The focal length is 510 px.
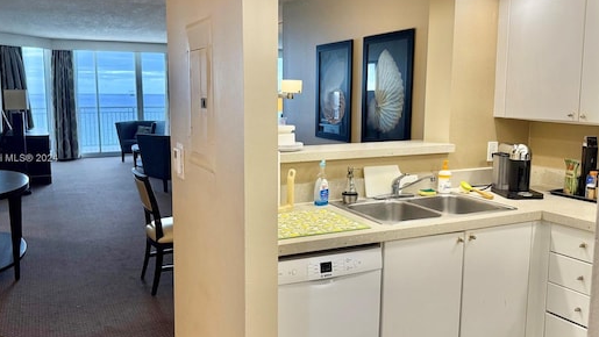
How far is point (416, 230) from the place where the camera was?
2.34 m

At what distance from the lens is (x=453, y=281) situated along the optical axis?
2.49m

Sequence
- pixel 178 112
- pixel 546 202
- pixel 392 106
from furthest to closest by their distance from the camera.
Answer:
1. pixel 392 106
2. pixel 546 202
3. pixel 178 112

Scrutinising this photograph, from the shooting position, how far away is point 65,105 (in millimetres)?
10068

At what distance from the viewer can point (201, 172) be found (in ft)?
6.84

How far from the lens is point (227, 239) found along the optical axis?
1.84 metres

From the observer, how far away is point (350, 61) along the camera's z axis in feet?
14.7

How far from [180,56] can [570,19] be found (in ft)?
6.85

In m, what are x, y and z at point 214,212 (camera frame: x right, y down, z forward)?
(-0.33, 0.17, 1.96)

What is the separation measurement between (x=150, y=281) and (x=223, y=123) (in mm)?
2469

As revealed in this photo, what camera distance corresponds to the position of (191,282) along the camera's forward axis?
232 cm

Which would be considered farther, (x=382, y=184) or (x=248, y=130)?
(x=382, y=184)

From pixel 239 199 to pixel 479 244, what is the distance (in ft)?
4.56

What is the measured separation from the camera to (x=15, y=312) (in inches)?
131

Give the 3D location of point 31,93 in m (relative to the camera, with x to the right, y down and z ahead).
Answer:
(-5.24, -1.47, 9.82)

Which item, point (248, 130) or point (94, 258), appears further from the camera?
point (94, 258)

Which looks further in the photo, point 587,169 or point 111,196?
point 111,196

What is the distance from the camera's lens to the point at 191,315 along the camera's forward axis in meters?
2.35

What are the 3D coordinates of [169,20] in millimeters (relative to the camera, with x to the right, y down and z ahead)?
(-611, -696, 2366)

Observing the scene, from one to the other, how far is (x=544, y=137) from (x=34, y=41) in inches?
369

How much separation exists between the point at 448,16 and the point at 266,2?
1878mm

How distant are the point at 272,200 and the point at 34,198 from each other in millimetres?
5983

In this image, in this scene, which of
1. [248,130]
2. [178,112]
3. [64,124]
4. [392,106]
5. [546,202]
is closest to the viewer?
[248,130]
